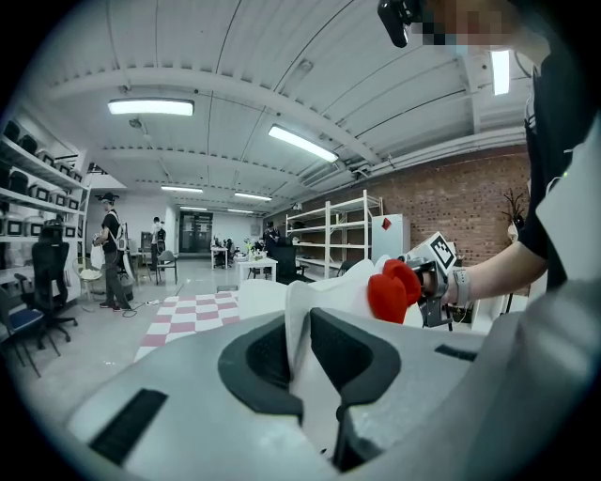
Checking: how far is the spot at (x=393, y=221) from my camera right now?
204.6 centimeters.
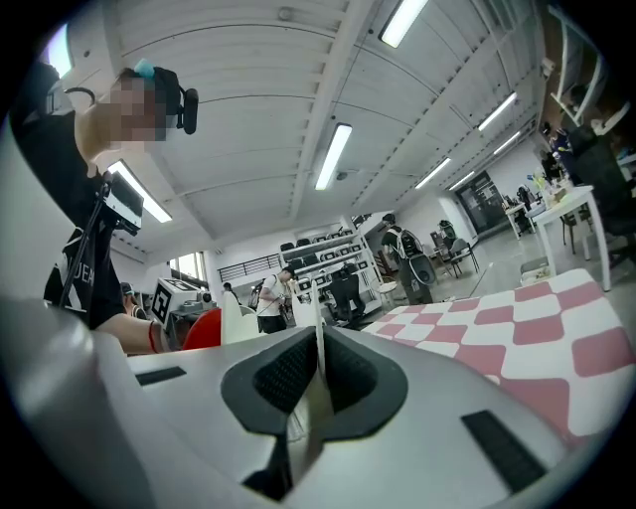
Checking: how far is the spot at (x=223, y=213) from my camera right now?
273.6 centimeters.
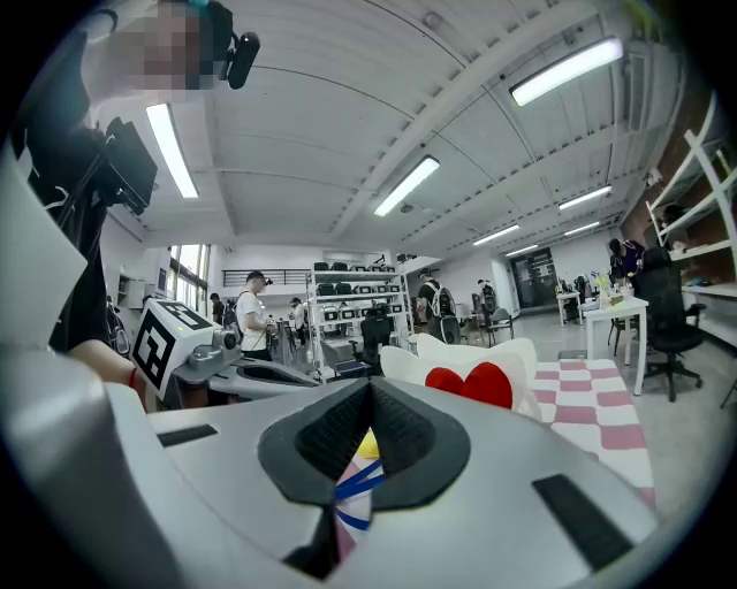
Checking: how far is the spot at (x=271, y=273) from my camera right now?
506.7 centimeters.
